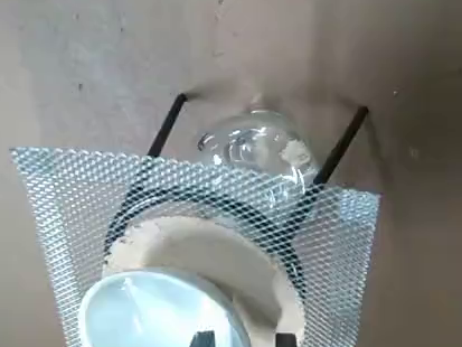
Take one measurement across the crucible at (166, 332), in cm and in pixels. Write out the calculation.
Actual size ≈ 6.4 cm
Edge pixels: (79, 325), (248, 340)
Size in pixels = √((248 − 79)² + (340 − 325)²) = 170 px
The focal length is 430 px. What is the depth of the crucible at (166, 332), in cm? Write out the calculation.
Depth = focal length × actual size / size in pixels = 430 × 6.4 / 170 = 16.2 cm
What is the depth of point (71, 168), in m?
0.152
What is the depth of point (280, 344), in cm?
13.6
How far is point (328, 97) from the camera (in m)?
0.250
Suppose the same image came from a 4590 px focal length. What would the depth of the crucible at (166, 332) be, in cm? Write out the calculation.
Depth = focal length × actual size / size in pixels = 4590 × 6.4 / 170 = 172.8 cm
